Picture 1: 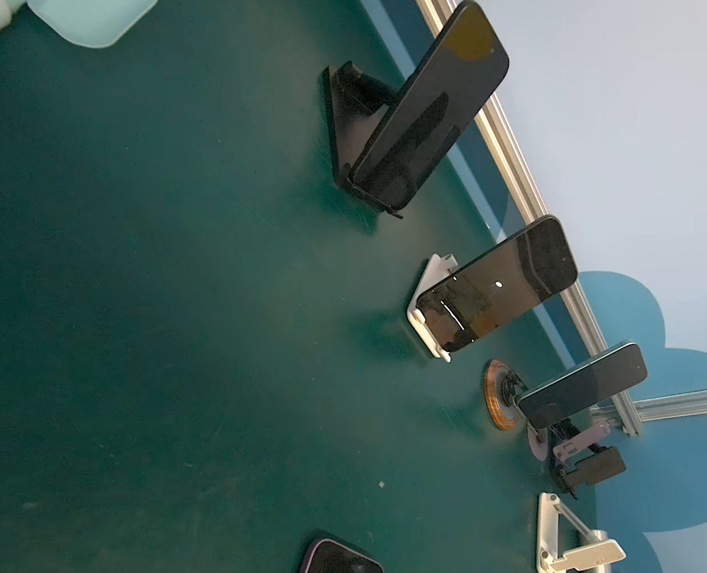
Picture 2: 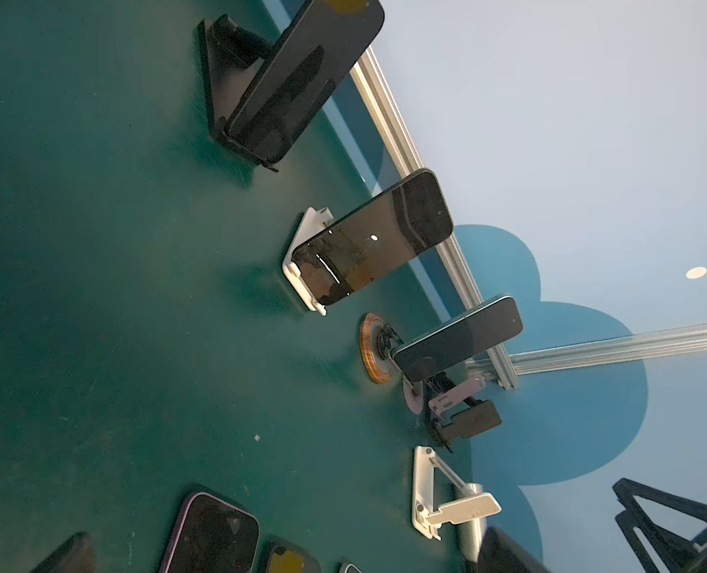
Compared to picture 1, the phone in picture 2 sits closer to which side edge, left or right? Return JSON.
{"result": "left"}
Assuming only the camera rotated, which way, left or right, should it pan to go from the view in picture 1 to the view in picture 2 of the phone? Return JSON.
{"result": "right"}
